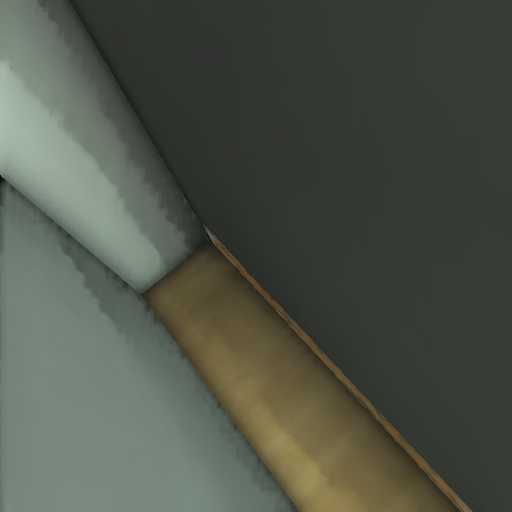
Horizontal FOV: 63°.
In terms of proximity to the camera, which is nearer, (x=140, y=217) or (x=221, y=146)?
(x=221, y=146)

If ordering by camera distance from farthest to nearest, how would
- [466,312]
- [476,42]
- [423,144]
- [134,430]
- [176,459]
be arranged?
[176,459]
[134,430]
[466,312]
[423,144]
[476,42]

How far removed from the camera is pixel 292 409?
0.543 metres

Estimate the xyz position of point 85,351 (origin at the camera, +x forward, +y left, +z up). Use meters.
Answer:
(0.244, 0.100, -0.056)

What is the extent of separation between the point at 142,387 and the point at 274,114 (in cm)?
21.5

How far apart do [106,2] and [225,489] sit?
0.326 meters

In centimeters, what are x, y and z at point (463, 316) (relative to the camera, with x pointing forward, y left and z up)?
(15.1, -7.5, -2.2)

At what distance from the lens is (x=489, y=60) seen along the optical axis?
0.252ft

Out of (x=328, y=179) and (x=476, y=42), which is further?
(x=328, y=179)

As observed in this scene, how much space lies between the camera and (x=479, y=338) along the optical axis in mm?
153

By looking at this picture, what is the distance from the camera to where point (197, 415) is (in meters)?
0.384

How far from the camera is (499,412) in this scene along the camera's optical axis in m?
0.184

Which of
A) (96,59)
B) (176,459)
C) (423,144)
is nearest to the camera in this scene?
(423,144)

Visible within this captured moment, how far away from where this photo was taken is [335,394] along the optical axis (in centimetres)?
54.2

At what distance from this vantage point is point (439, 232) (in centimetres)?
12.8

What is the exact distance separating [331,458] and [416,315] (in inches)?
15.44

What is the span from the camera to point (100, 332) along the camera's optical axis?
0.989 ft

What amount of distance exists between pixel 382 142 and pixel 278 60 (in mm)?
46

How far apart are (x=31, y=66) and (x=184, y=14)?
0.791ft

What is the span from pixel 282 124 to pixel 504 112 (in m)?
0.096

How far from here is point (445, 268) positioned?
0.456 ft

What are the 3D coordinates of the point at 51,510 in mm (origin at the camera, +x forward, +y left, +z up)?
(121, 59, -74)

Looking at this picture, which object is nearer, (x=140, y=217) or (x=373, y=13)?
(x=373, y=13)
